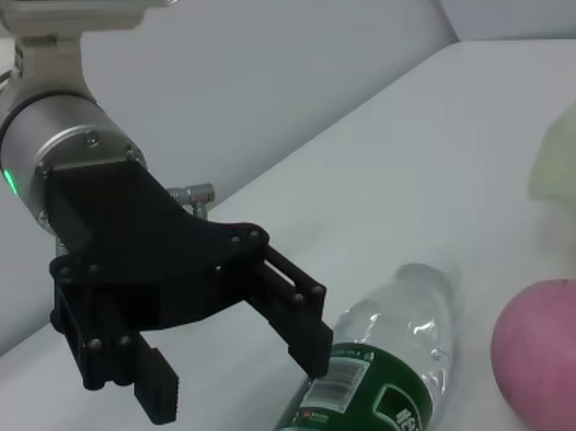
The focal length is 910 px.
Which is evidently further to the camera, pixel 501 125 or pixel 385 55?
pixel 385 55

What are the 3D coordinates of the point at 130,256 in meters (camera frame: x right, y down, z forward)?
(-0.060, 0.016, 0.345)

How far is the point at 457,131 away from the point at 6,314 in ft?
1.443

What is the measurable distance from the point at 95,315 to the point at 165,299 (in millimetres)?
26

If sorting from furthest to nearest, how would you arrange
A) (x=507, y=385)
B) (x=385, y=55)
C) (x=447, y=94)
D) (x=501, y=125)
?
(x=385, y=55)
(x=447, y=94)
(x=501, y=125)
(x=507, y=385)

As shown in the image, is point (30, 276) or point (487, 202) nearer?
point (487, 202)

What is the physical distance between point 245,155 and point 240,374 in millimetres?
370

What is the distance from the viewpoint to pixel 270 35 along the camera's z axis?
34.31 inches

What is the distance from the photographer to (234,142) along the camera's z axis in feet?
2.913

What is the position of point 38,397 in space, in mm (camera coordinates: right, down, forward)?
(-191, 140, 698)

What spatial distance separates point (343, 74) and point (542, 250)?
0.442 m

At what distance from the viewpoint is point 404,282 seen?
45.0 cm

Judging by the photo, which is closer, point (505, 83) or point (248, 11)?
point (505, 83)

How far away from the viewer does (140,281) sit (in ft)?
1.093

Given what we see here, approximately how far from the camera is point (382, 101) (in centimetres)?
87.7

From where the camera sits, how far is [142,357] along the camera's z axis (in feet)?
1.057

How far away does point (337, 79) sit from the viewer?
35.59 inches

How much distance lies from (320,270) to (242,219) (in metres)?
0.188

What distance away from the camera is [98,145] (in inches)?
16.21

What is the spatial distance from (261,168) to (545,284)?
1.800 ft

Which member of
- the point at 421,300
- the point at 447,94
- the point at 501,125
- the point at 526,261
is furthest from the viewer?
the point at 447,94

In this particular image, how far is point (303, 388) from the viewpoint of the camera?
1.286ft

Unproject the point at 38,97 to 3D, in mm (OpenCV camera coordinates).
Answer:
(-117, -56, 433)
